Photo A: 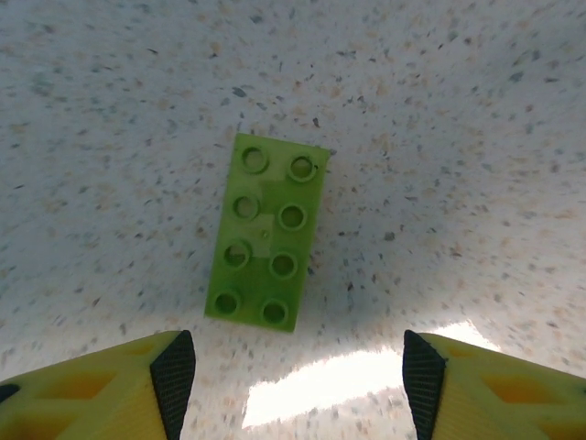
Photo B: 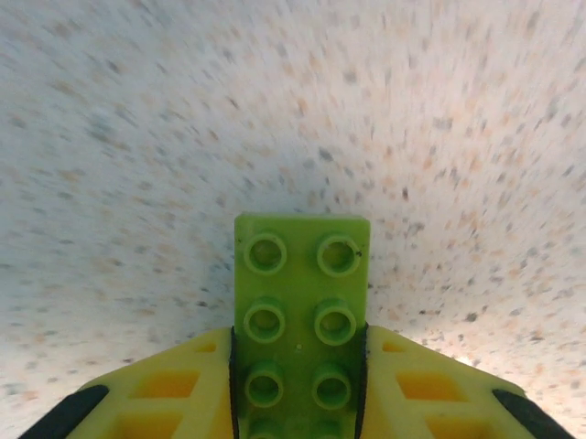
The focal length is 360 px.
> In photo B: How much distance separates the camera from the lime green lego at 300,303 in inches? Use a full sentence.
Measured from the camera, the lime green lego at 300,303 is 3.3 inches away.
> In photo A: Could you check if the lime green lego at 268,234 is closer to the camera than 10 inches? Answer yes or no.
Yes.
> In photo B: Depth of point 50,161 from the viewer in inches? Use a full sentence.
The distance between the lens and point 50,161 is 4.4 inches.
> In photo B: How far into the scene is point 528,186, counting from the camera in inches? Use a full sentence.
The camera is separated from point 528,186 by 4.7 inches.
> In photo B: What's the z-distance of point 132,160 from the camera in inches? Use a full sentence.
In camera coordinates, point 132,160 has a depth of 4.5 inches.
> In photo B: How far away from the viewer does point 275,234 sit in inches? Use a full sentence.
The distance from the camera to point 275,234 comes out to 3.3 inches.
